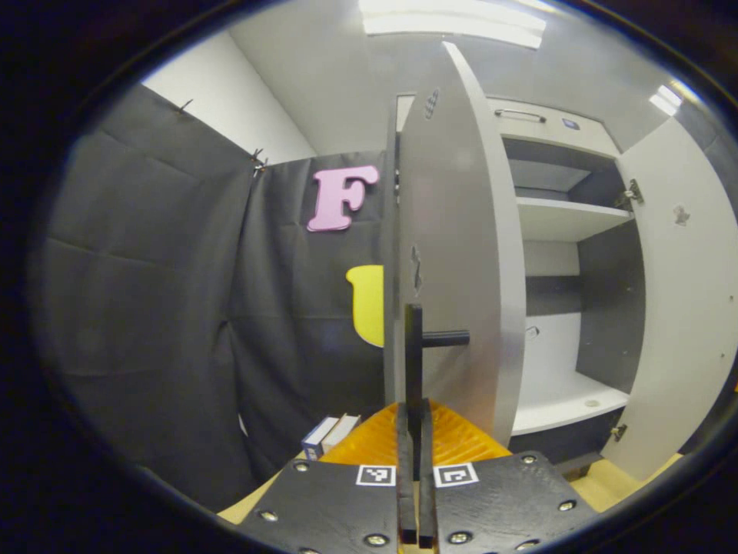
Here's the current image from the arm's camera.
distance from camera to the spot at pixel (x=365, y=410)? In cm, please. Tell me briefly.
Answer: Approximately 79.3 centimeters.
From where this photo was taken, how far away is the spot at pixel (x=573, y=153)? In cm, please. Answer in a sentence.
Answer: That's 33.1 centimeters.
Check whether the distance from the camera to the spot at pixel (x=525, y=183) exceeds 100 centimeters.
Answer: No.
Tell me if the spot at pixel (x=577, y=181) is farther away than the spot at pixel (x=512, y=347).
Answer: Yes.
